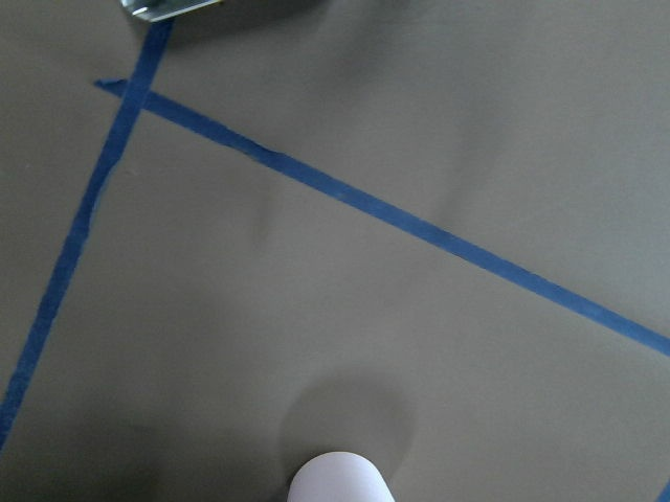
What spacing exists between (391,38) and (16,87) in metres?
0.18

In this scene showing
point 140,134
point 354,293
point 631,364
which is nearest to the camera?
point 140,134

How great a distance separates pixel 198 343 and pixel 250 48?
0.16 m

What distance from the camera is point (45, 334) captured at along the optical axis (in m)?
0.26

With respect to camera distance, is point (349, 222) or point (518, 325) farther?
point (518, 325)

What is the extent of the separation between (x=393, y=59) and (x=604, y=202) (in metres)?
0.14

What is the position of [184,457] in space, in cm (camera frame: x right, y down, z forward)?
(-8.8, 12.1, 28.1)

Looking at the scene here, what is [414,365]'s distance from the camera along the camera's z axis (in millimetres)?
283

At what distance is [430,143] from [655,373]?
0.20 metres

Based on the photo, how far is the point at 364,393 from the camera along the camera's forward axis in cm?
28.4

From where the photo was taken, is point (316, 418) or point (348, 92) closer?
point (348, 92)

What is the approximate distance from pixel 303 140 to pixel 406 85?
6.0 centimetres

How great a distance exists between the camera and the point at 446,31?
0.799 feet

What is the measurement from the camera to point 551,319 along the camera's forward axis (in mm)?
285

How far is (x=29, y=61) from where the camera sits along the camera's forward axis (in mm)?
228

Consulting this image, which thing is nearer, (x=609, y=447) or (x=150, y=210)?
(x=150, y=210)

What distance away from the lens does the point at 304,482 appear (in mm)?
268

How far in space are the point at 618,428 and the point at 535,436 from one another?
0.181ft

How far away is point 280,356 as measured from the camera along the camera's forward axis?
27.3 centimetres

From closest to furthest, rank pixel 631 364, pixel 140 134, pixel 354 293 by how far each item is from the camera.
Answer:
pixel 140 134, pixel 354 293, pixel 631 364

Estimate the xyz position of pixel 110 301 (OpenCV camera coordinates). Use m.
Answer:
(-0.120, 0.028, 0.256)

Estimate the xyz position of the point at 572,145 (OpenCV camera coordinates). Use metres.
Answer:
(0.128, -0.056, 0.263)

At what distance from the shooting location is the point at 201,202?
0.25 meters
